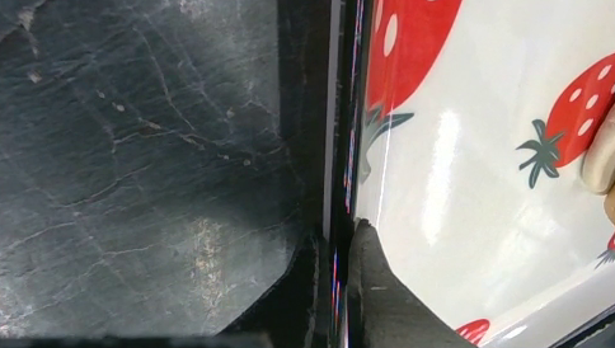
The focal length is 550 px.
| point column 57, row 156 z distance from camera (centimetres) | 10.3 |
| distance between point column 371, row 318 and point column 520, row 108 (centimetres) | 10.4 |
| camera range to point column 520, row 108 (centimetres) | 16.3 |
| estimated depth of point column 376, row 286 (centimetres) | 10.0 |
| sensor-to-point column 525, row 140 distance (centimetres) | 17.5 |
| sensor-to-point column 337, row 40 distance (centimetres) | 11.5 |
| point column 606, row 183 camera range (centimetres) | 21.0 |
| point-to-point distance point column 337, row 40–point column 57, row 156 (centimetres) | 5.8 |
